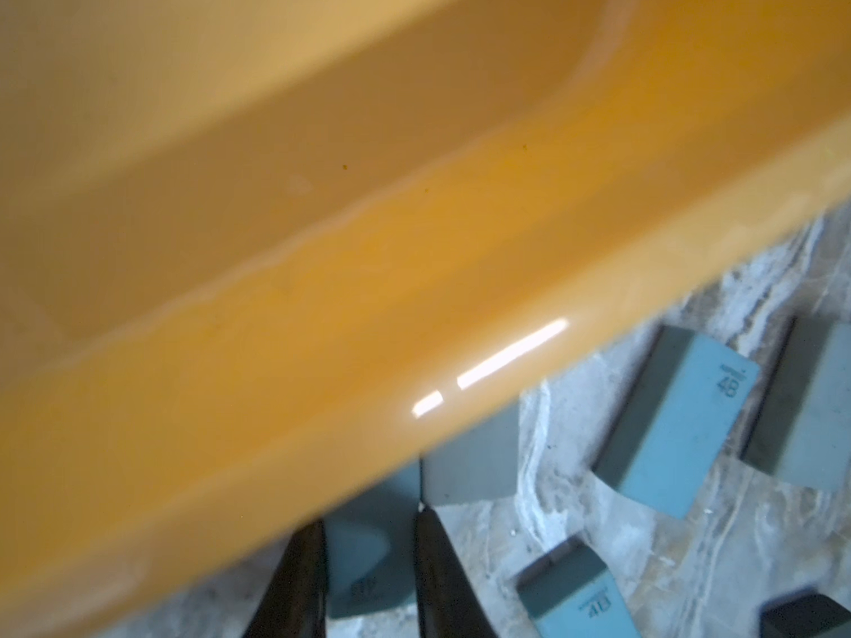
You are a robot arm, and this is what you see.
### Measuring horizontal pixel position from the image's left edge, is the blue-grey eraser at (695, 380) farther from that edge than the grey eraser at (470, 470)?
yes

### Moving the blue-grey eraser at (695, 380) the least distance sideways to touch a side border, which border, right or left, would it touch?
right

